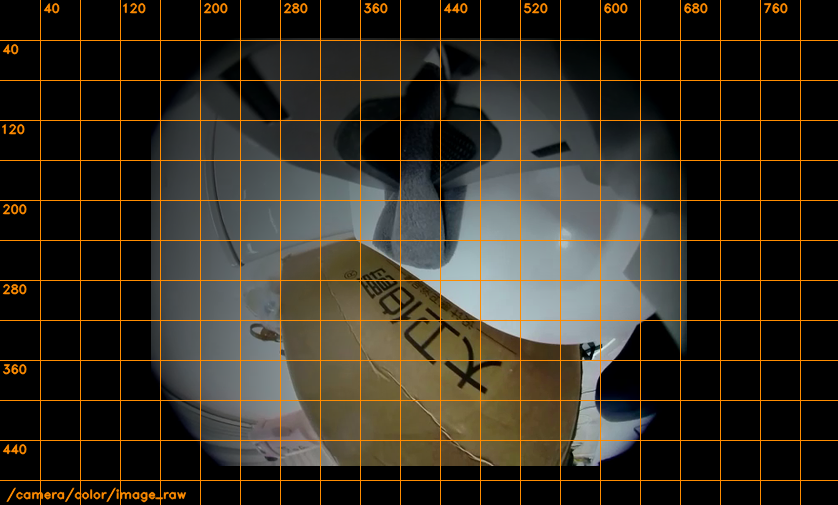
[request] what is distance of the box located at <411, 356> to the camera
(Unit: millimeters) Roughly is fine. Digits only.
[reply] 165
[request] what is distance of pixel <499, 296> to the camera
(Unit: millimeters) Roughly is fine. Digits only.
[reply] 102
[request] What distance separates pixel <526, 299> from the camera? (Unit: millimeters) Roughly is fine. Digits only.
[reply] 85
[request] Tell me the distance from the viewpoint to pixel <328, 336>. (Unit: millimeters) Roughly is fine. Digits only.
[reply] 165
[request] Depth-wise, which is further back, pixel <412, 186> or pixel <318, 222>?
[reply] pixel <318, 222>
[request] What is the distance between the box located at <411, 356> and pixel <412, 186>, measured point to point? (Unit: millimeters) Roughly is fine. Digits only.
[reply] 223
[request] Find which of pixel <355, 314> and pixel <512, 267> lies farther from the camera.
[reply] pixel <355, 314>
